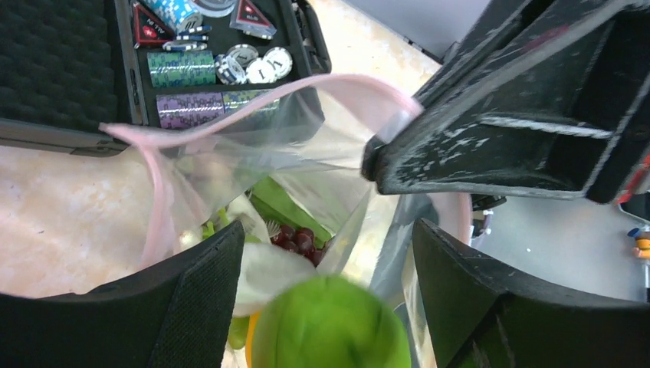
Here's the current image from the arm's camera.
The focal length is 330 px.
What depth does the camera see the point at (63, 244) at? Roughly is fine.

Approximately 34 cm.

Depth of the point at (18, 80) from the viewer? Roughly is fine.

29 cm, roughly.

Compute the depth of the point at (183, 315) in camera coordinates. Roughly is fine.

The point at (183, 315) sits about 9 cm away.

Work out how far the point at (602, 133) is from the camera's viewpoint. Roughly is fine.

Somewhere near 11 cm.

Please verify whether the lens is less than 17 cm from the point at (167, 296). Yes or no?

yes

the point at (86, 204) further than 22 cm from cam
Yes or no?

yes

